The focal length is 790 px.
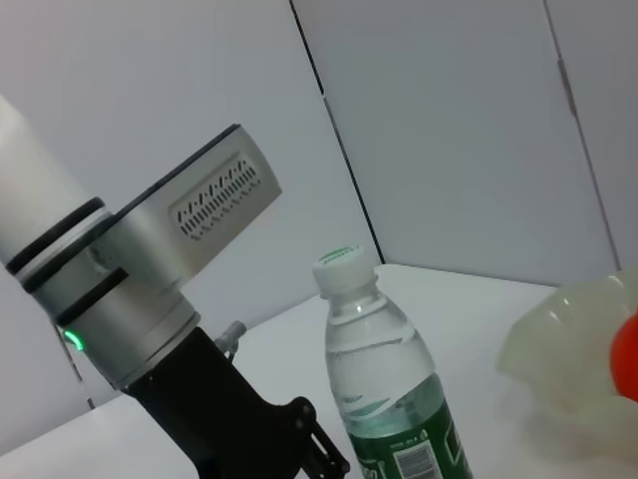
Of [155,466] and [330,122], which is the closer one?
[155,466]

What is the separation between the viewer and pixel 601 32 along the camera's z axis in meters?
0.590

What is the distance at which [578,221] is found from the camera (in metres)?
0.697

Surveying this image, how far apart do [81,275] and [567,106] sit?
1.427ft

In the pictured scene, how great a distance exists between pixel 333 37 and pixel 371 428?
1.949 feet

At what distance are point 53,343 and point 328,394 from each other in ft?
1.156

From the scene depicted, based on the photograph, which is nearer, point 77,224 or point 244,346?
point 77,224

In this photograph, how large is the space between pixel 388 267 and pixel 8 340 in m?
0.458

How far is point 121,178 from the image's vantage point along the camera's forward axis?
900 millimetres

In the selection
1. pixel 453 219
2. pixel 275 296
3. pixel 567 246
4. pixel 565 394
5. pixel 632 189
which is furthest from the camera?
pixel 275 296

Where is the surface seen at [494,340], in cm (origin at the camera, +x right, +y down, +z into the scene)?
(15.4, 8.9, 69.6)

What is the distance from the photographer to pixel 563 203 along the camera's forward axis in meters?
0.702

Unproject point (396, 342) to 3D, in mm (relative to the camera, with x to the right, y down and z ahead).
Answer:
(42, 56, 428)

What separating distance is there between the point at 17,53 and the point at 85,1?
92mm

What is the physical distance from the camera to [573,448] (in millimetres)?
501

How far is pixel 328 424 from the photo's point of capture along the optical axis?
0.652m

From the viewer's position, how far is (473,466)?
1.707ft

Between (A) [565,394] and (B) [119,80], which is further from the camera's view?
(B) [119,80]

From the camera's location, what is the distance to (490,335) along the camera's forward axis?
0.707 m

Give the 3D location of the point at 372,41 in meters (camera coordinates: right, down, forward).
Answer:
(0.058, -0.213, 0.853)

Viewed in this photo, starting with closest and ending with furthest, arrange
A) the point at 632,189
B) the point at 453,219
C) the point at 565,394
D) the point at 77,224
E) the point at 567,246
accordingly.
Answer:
the point at 77,224 < the point at 565,394 < the point at 632,189 < the point at 567,246 < the point at 453,219

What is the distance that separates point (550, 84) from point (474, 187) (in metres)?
0.170

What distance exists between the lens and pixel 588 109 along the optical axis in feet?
2.073
